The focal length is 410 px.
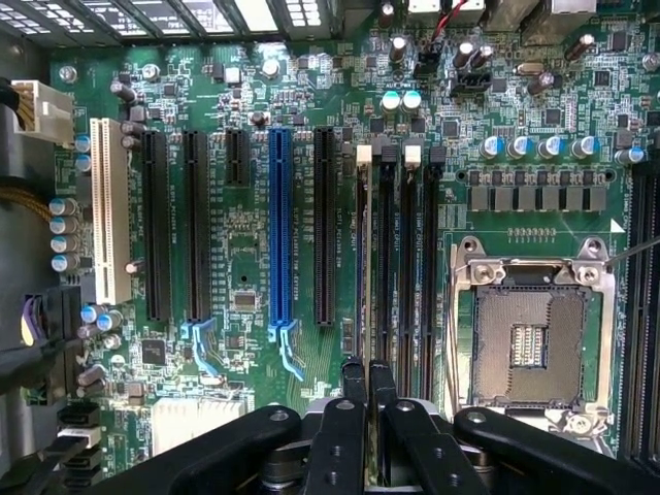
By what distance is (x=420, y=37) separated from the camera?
0.183 meters

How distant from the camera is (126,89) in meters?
0.188

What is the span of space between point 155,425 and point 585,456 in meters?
0.183

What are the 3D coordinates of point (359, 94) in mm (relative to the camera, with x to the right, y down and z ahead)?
(14, -73, 188)

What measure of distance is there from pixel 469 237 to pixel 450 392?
7.4 cm

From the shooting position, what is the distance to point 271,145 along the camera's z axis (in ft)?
0.609

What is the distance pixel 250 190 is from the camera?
194mm

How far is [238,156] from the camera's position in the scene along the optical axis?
188mm

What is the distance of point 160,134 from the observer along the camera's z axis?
0.624ft

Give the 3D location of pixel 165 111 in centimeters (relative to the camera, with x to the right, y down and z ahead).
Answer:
(-7.9, -6.7, 19.4)

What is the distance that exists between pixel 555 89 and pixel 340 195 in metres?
0.108

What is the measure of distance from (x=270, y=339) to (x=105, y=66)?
0.507ft

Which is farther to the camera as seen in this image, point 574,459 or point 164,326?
point 164,326

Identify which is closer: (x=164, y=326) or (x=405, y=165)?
(x=405, y=165)

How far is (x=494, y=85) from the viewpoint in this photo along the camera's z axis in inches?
7.21

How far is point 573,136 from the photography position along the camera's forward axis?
18.2 cm

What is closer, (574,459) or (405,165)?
(574,459)

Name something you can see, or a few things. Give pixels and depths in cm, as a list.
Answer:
- green motherboard (242,206): 19.5 cm
- ram (364,267): 18.9 cm
- empty silver-framed processor socket (531,347): 18.9 cm
